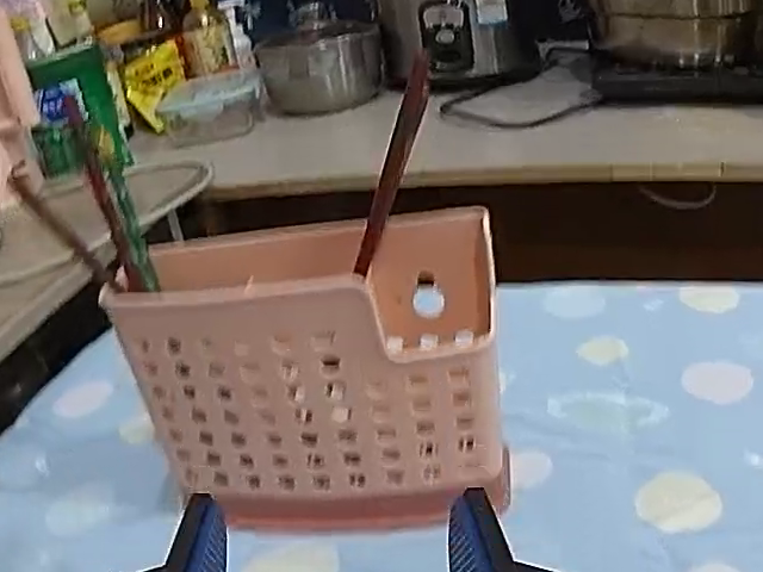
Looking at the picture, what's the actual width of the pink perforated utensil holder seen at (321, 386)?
around 178 millimetres
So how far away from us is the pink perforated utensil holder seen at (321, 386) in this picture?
around 339 millimetres
